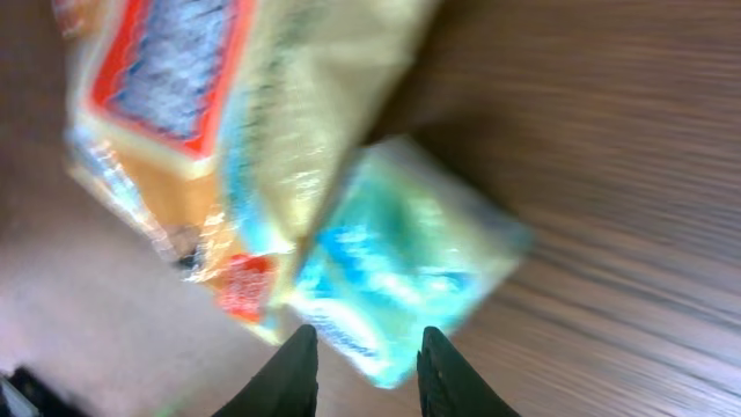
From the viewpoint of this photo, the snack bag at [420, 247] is 11.1 cm away.
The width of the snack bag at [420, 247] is 5.2 cm.
